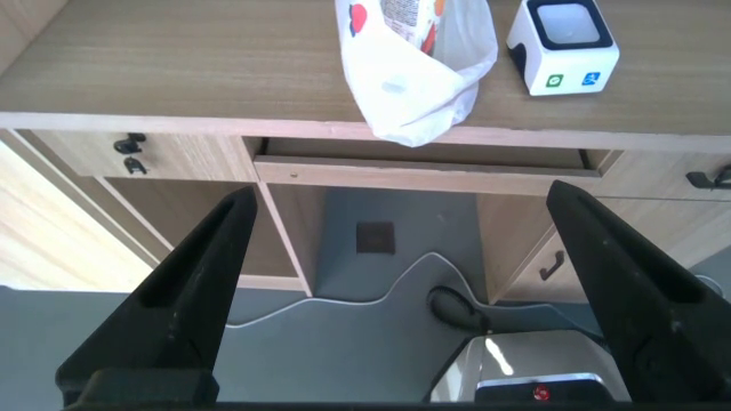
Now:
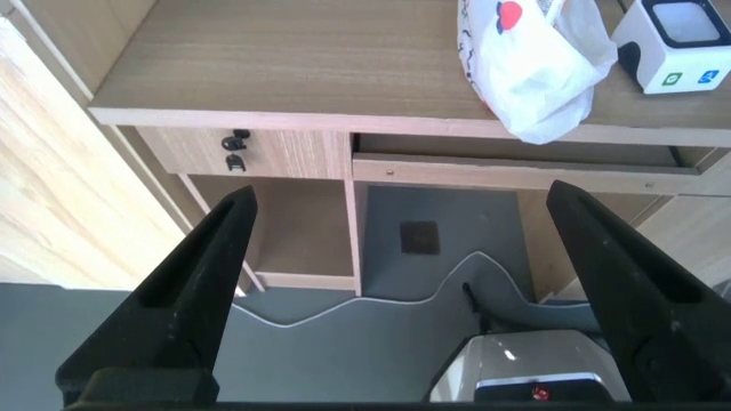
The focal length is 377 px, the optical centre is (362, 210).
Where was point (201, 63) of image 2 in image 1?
[97, 67]
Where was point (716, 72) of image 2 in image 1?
[598, 74]
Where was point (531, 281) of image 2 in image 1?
[484, 282]
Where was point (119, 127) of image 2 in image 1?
[17, 131]
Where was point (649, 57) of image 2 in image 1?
[531, 59]
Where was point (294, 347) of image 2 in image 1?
[242, 347]
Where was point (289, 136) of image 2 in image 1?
[184, 139]
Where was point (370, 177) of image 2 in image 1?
[277, 179]
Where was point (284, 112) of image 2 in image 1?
[166, 116]
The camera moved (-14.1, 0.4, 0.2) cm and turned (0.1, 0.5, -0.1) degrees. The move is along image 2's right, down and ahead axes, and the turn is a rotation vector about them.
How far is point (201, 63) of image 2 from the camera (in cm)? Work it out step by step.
In image 1: (97, 67)
Lens distortion: small
Corrected for the turn = (97, 67) rotated by (-0.1, -0.5, 0.1) degrees = (92, 66)
Shift in x = 92 - 201 = -109 px
Pixels from centre = 92 - 362 = -270 px
Depth = (focal length × move right - pixels from centre × move ahead) / shift = (377 × (-14.1) - (-270) × 0.2) / (-109) = (-5315.7 - (-54)) / (-109) = -5261.7 / (-109) = 48.3 cm
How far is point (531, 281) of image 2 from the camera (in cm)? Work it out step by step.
In image 1: (484, 282)
Lens distortion: small
Corrected for the turn = (484, 282) rotated by (-0.1, -0.5, 0.1) degrees = (480, 283)
Shift in x = 480 - 531 = -51 px
Pixels from centre = 480 - 362 = 118 px
Depth = (focal length × move right - pixels from centre × move ahead) / shift = (377 × (-14.1) - 118 × 0.2) / (-51) = (-5315.7 - 23.6) / (-51) = -5339.3 / (-51) = 104.7 cm
